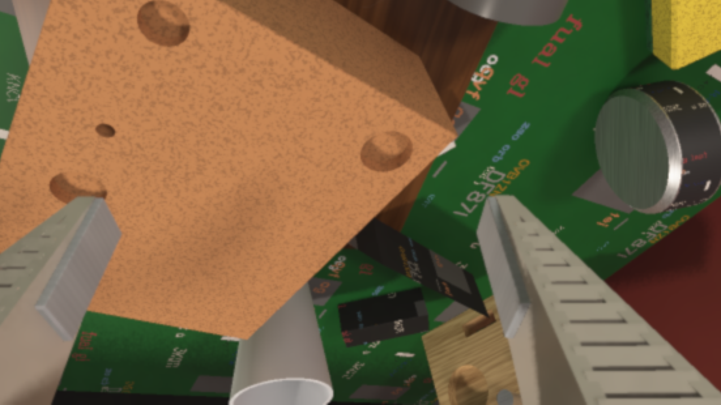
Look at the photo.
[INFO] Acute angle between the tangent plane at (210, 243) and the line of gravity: 90°
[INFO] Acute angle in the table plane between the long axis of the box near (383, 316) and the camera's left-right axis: 7°
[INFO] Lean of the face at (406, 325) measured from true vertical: 88°
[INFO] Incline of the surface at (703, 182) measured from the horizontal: 11°
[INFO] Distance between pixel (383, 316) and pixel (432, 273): 8.5 cm
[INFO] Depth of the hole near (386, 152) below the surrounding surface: 0.8 cm
